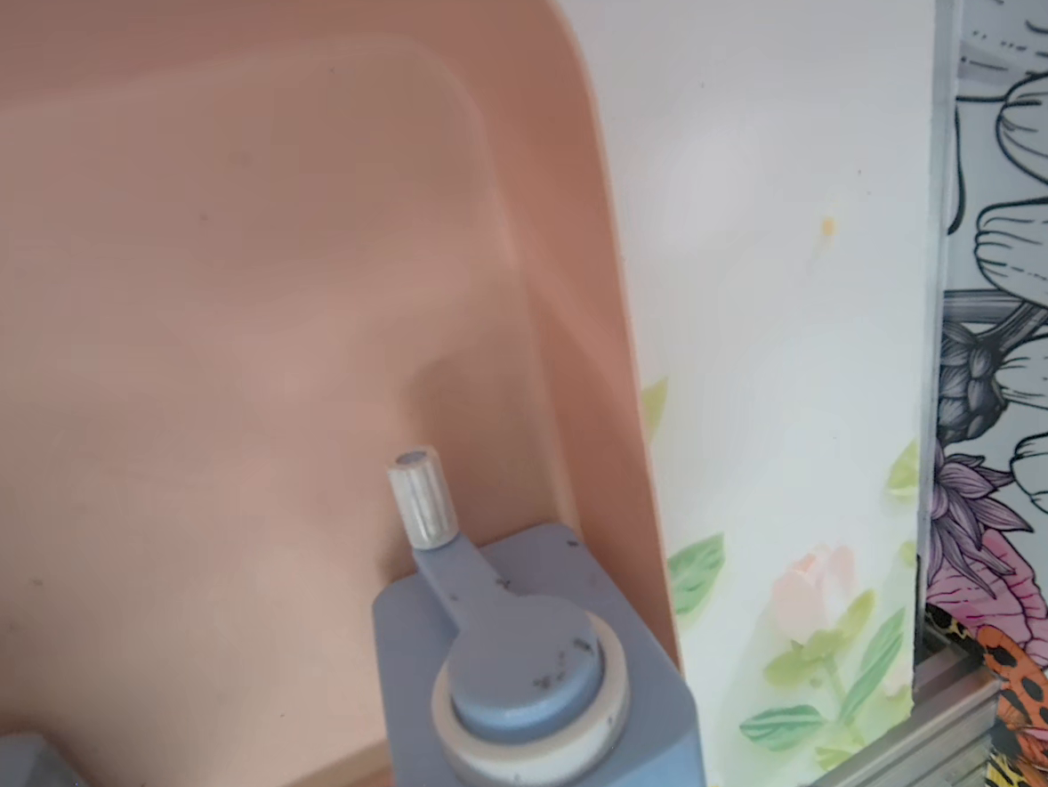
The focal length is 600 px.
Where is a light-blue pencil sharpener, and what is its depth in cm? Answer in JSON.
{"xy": [544, 734], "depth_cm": 10.0}
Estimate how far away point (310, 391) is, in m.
0.13
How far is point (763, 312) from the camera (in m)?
0.17
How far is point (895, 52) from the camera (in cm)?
15.4
